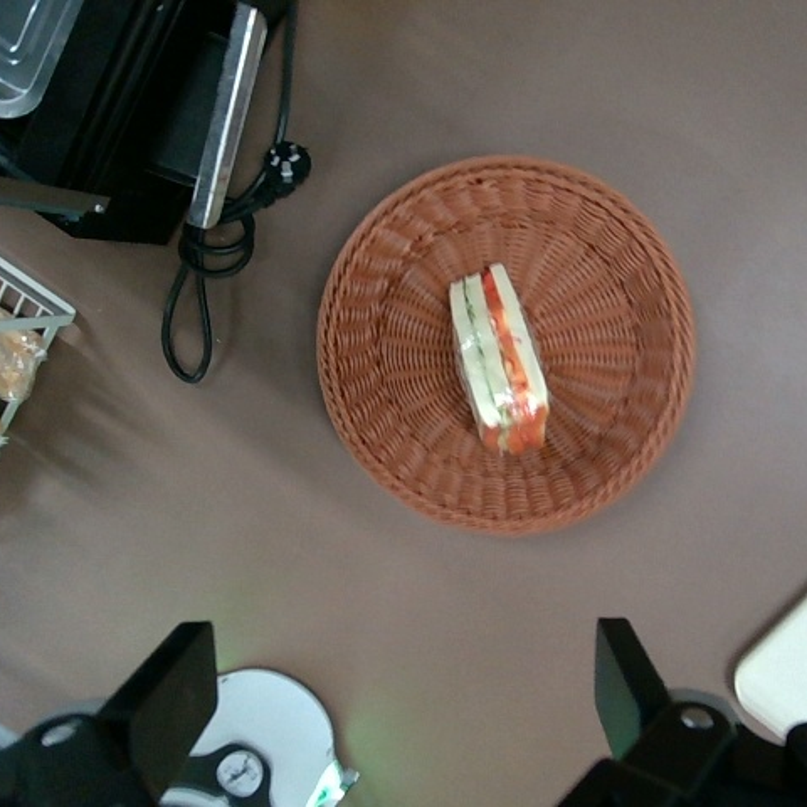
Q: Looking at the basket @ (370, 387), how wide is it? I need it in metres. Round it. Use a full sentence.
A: The basket @ (370, 387) measures 0.29 metres across.
